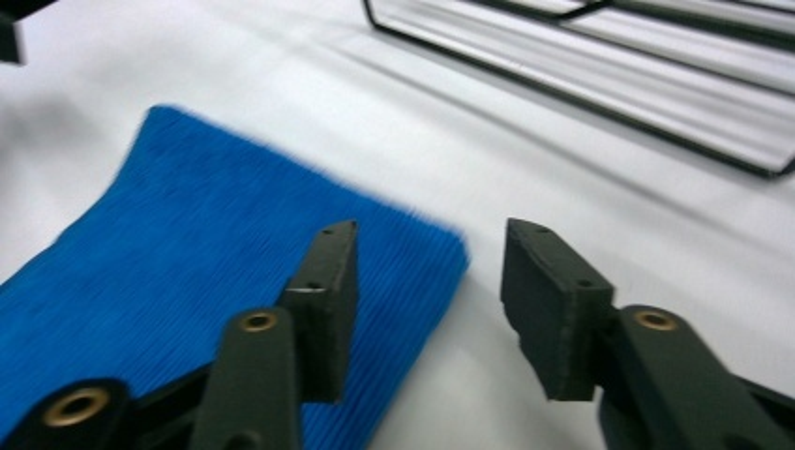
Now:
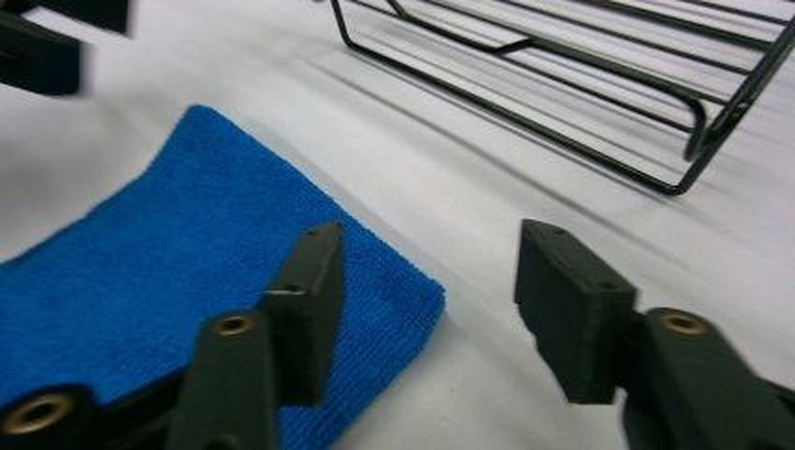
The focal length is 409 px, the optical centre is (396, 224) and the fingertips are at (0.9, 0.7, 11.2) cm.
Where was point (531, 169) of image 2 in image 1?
[597, 155]
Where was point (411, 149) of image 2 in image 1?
[455, 137]
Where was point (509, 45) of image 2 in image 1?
[578, 10]
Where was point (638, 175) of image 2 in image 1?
[727, 159]
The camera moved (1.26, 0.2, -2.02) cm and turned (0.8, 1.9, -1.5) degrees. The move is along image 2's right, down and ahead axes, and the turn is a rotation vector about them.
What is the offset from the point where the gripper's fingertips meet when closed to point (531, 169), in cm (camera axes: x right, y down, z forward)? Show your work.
In image 1: (597, 155)
Lens distortion: small
Corrected for the turn = (597, 155) rotated by (-0.8, -1.9, 1.5) degrees = (582, 167)
Disparity in x = 582 - 531 = 51 px
Pixels from centre = 582 - 396 = 186 px
Depth = (focal length · move right - pixels from centre · move ahead) / disparity = (409 · 1.26 - 186 · (-2.02)) / 51 = (515.34 - (-375.72)) / 51 = 891.06 / 51 = 17.5 cm
Right of the camera = (x - centre x) · depth / focal length = (531 - 396) · 17.5 / 409 = 5.8 cm
Down from the camera = (y - centre y) · depth / focal length = (169 - 224) · 17.5 / 409 = -2.4 cm
From the fingertips = (right, down, depth) - fingertips = (5.8, -2.4, 17.5) - (0.9, 0.7, 11.2) = (4.9, -3.1, 6.3) cm
If I closed now, would that point be between the fingertips? no
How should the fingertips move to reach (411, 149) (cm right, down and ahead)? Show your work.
In image 1: (455, 137)
Lens distortion: small
Corrected for the turn = (455, 137) rotated by (-0.8, -1.9, 1.5) degrees = (443, 145)
Disparity in x = 443 - 411 = 32 px
Pixels from centre = 443 - 396 = 47 px
Depth = (focal length · move right - pixels from centre · move ahead) / disparity = (409 · 1.26 - 47 · (-2.02)) / 32 = (515.34 - (-94.94)) / 32 = 610.28 / 32 = 19.1 cm
Right of the camera = (x - centre x) · depth / focal length = (411 - 396) · 19.1 / 409 = 0.7 cm
Down from the camera = (y - centre y) · depth / focal length = (149 - 224) · 19.1 / 409 = -3.5 cm
From the fingertips = (right, down, depth) - fingertips = (0.7, -3.5, 19.1) - (0.9, 0.7, 11.2) = (-0.2, -4.2, 7.9) cm
If I closed now, would that point be between the fingertips? no
